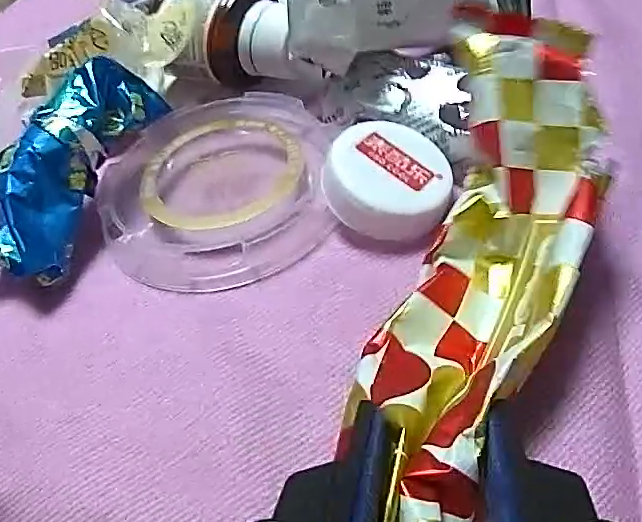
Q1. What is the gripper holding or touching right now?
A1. The gripper is holding a red, white and gold checkered wrapper between its jaws.

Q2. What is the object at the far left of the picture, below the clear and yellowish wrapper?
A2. It is a crumpled, shiny blue foil wrapper.

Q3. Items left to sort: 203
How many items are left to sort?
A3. There are 203 items left to sort.

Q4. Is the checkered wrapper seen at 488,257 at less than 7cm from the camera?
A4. Nope

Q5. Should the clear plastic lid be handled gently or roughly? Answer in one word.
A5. Gently

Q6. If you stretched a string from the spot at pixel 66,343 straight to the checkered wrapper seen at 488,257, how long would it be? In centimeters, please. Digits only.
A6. 12.4

